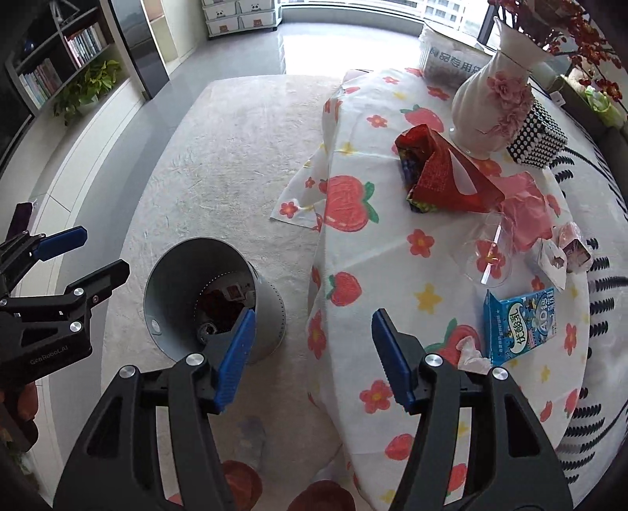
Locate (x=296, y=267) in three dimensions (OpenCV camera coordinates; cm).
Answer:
(-4.7, 4.1, 67.0)

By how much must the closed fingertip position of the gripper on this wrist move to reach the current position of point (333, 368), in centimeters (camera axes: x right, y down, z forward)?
(1.9, 7.6, 8.5)

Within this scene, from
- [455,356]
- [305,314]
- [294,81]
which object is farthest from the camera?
[294,81]

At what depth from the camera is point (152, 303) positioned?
372mm

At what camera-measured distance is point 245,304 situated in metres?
0.583

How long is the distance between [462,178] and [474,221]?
0.069m

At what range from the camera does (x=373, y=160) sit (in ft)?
1.005

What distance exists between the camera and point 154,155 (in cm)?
87.2

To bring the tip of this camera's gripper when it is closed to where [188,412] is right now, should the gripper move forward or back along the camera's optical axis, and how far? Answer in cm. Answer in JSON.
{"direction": "back", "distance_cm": 7.9}

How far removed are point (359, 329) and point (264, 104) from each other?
1080mm

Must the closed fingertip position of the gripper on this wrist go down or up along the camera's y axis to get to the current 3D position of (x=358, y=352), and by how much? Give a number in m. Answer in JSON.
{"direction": "down", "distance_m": 0.060}

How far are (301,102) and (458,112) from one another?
869mm

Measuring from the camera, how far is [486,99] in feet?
0.702

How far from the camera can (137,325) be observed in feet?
1.966

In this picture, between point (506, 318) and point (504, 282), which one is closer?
point (506, 318)

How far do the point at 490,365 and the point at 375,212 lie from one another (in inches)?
8.78

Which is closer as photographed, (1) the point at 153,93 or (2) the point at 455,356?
(2) the point at 455,356

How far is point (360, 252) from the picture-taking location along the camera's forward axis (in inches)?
10.16

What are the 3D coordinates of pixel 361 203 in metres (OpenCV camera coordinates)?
(0.057, -0.059, 0.281)

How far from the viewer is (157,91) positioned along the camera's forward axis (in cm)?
111.2

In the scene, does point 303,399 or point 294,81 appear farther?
point 294,81

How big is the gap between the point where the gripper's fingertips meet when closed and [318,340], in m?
0.129

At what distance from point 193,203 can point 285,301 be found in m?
0.470

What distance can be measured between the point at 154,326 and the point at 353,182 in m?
0.411

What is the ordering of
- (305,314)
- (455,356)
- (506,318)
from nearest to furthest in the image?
(506,318)
(455,356)
(305,314)

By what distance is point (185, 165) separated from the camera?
2.696ft

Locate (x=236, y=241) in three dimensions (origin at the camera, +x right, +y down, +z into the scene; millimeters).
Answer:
(-231, -32, 700)
